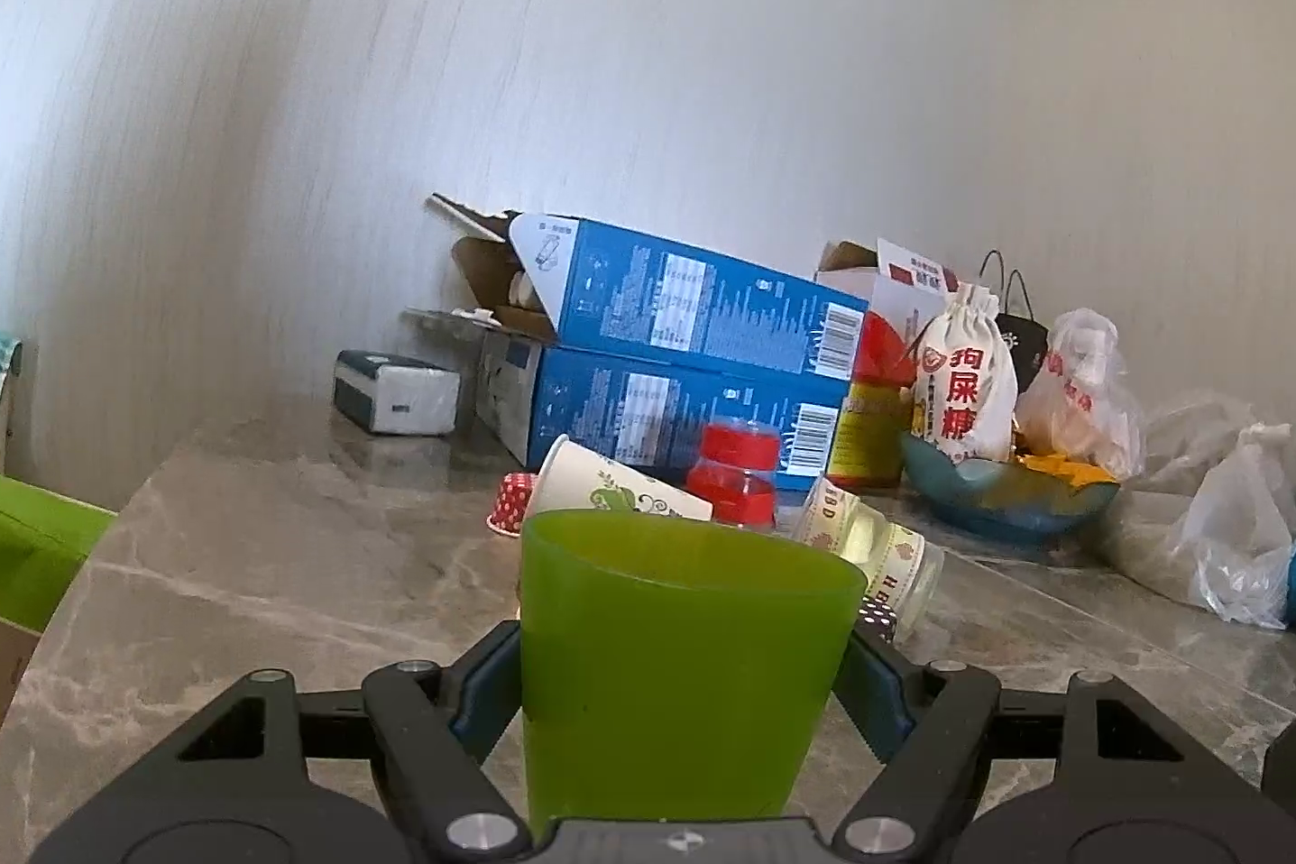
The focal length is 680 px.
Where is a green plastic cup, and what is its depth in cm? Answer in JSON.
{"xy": [681, 651], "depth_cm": 10.4}
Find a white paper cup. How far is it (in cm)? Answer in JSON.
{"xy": [576, 480], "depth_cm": 28.9}
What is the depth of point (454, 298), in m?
0.683
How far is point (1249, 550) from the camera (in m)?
0.431
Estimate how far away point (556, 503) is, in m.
0.283
